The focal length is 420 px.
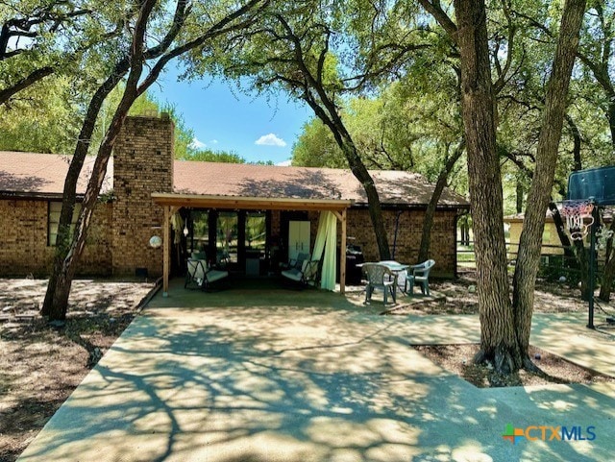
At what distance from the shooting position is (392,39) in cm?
1159

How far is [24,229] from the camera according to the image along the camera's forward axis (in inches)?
497

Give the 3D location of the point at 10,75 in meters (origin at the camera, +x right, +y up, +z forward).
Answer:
(-7.15, 3.74, 10.16)

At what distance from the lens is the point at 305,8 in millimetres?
10445

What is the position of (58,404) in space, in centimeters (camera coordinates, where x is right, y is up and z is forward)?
(-239, -166, 404)

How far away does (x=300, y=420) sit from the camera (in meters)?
3.80

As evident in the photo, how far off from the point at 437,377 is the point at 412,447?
5.77 ft

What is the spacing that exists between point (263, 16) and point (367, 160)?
14890mm

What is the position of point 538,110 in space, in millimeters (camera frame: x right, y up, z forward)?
(7065, 3672, 12914)

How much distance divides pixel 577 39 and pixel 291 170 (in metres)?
12.4

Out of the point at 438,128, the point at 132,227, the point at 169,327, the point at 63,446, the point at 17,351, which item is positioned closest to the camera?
the point at 63,446

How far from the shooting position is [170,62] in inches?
378

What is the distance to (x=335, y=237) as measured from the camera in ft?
37.1

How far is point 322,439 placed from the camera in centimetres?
347

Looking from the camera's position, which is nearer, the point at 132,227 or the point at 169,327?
the point at 169,327

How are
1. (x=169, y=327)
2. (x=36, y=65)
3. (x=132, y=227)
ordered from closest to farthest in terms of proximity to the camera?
(x=169, y=327) → (x=36, y=65) → (x=132, y=227)

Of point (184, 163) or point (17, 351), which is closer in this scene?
point (17, 351)

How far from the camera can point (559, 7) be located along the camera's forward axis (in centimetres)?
1040

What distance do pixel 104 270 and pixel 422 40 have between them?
37.6ft

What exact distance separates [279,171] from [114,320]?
10268mm

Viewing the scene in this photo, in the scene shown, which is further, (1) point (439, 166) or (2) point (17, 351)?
(1) point (439, 166)

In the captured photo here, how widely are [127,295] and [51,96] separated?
711cm

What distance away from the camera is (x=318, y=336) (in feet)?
22.1
